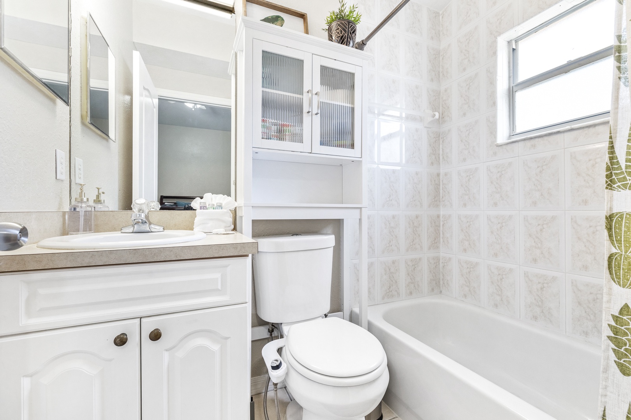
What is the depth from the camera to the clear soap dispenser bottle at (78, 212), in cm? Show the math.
Edges: (81, 183), (80, 233)
Real size parallel to the image plane: about 19.3 cm
Size in the image = sqrt((81 - 80)^2 + (233 - 183)^2) = 50 px
Focal length: about 280 px
Depth = focal length * real size / size in the image = 280 * 19.3 / 50 = 108.1 cm
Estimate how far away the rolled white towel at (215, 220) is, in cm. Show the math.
Edges: (194, 221), (232, 220)
Real size parallel to the image plane: about 17.8 cm
Size in the image = sqrt((232 - 194)^2 + (221 - 220)^2) = 38 px
Depth = focal length * real size / size in the image = 280 * 17.8 / 38 = 131.2 cm
